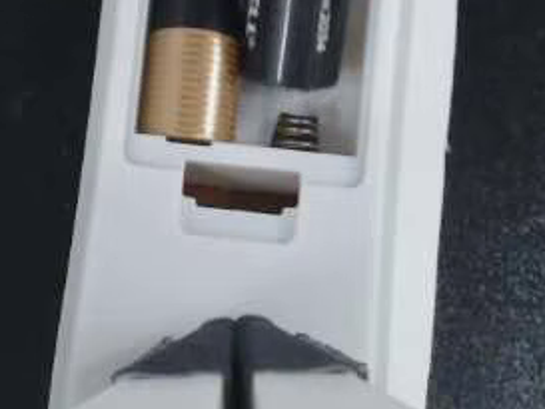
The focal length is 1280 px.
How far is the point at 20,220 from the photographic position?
0.219 metres

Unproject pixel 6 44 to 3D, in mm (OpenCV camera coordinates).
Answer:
(-46, -28, 223)

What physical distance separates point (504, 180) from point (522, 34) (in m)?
0.026

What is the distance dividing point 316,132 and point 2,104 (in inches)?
2.28

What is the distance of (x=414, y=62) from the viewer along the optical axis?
0.652ft

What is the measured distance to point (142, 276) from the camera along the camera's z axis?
0.611ft

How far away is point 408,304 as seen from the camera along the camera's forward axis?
0.199 metres

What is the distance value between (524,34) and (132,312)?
8.9 centimetres

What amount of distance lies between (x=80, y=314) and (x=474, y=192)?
2.95 inches

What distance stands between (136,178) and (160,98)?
13mm

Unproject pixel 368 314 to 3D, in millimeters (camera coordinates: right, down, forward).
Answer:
(14, 16, 188)

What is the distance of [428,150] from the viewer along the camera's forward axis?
0.673 ft

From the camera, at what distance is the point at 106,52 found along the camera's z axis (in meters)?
0.197

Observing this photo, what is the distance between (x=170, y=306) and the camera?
18.5cm

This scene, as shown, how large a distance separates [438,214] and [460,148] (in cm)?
1.8

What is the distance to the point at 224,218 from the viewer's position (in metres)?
0.190

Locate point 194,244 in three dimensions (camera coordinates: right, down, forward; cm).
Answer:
(-1.1, 0.6, 18.7)

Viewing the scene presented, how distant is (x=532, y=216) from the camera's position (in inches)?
8.74
